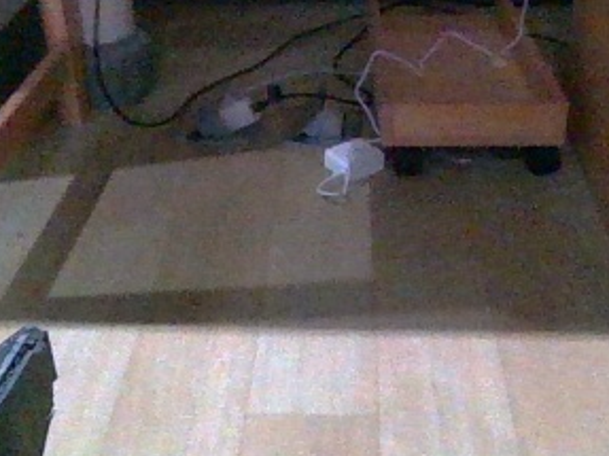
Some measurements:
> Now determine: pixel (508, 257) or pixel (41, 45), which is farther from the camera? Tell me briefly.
pixel (41, 45)
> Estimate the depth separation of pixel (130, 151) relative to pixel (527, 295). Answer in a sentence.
That's about 0.279 m.
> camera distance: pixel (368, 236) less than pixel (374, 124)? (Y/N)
Y
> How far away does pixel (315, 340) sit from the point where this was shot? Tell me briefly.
Roughly 0.895 m.
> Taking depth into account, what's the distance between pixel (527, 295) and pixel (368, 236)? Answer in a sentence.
That's roughly 0.207 m.
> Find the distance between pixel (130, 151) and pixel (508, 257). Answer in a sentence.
That's roughly 0.561 m.
